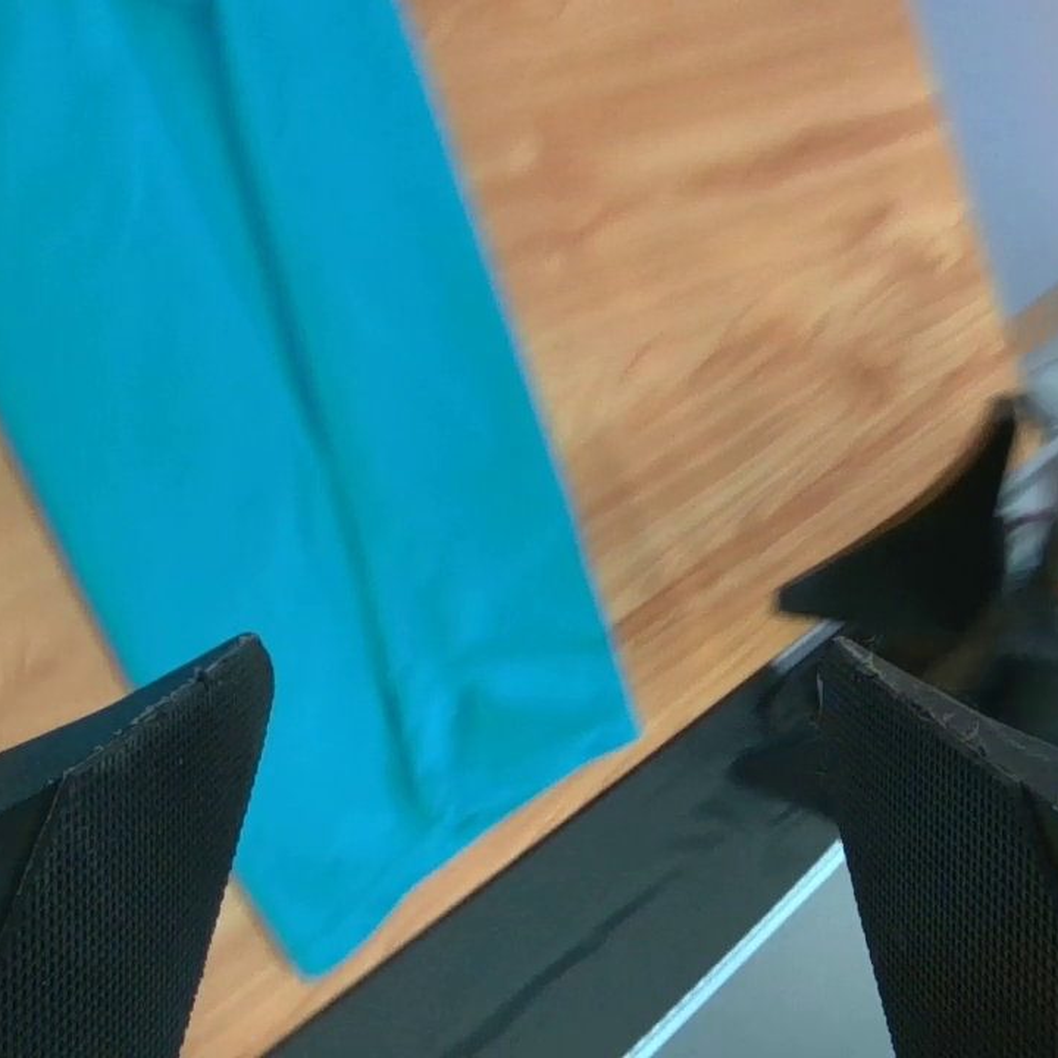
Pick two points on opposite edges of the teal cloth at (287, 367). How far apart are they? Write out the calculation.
Real span ≈ 21.3 cm
Edge pixels: (36, 496), (485, 267)
Span in the image = √((485 − 36)² + (496 − 267)²) = 504 px
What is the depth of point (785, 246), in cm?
55.2
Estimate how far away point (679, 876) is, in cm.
48.2
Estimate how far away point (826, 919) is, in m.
0.54
